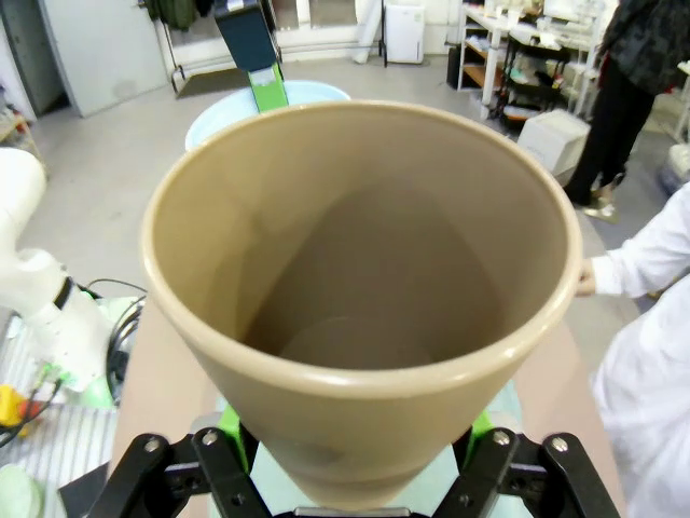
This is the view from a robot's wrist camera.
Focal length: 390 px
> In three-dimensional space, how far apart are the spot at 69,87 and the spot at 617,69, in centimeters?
453.1cm
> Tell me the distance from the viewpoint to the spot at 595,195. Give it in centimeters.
Around 195.5cm.
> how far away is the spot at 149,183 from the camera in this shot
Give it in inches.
Roughly 89.9in from the viewpoint.
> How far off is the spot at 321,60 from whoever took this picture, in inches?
Close to 137.3in.
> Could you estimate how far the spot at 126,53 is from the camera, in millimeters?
Depth: 3017mm.
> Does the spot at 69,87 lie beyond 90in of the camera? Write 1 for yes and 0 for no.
1
